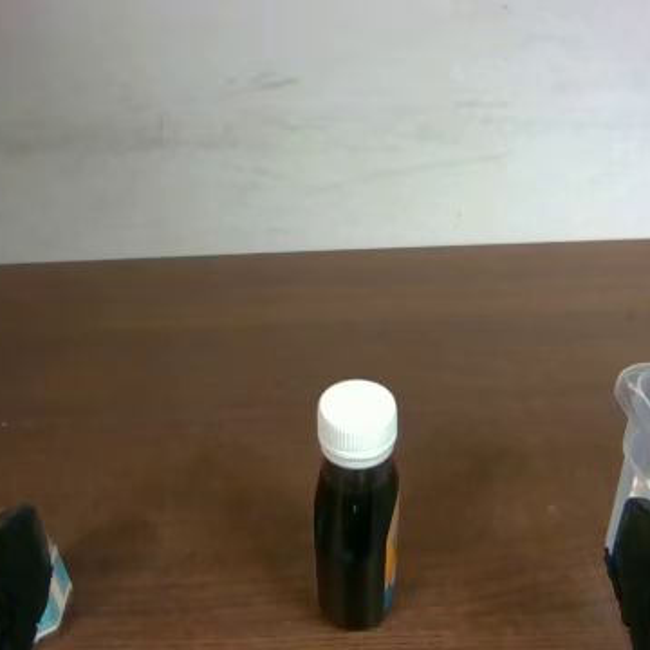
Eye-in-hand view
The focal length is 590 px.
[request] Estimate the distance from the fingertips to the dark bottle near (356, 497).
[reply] The fingertips are 12.9 cm from the dark bottle near (356, 497).
